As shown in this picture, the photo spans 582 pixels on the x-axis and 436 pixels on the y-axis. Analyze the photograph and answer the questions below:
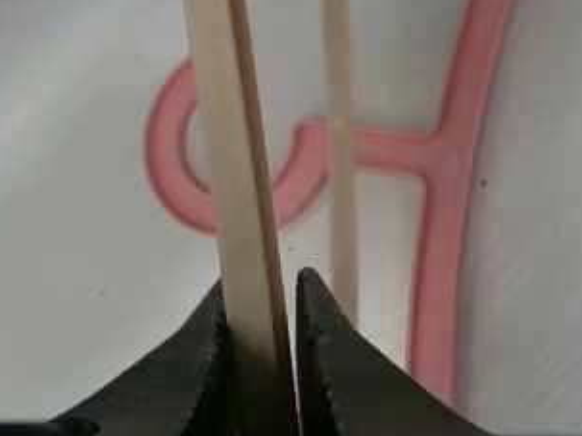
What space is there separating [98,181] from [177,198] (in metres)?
0.038

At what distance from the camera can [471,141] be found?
0.863 ft

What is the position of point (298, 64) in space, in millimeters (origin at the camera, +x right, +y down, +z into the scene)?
(3, -59, 288)

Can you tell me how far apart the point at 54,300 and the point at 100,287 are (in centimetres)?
2.2

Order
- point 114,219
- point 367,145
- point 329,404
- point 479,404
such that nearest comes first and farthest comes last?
point 329,404 < point 479,404 < point 367,145 < point 114,219

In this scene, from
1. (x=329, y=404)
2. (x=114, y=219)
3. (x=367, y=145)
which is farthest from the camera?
(x=114, y=219)

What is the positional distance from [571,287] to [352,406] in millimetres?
184

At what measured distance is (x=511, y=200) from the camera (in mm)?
257

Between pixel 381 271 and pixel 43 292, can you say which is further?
pixel 43 292

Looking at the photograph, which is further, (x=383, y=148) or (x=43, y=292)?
(x=43, y=292)

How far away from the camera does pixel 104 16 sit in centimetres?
32.0

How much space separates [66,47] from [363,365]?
0.879 ft

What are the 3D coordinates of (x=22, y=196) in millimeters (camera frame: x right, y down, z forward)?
(-116, -9, 322)

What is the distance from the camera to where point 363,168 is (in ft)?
0.900

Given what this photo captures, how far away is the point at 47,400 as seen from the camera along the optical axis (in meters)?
0.306

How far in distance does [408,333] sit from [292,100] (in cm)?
9.7

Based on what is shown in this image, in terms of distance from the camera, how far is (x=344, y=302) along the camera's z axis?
0.891 feet

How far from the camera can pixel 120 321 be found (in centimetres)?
30.0

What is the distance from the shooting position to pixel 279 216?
28.0cm

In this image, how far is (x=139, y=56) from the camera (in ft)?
1.023

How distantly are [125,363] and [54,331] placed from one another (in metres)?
0.036

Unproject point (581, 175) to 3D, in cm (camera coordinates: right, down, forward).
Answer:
(9.7, -1.4, 25.1)

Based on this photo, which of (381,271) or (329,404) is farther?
(381,271)
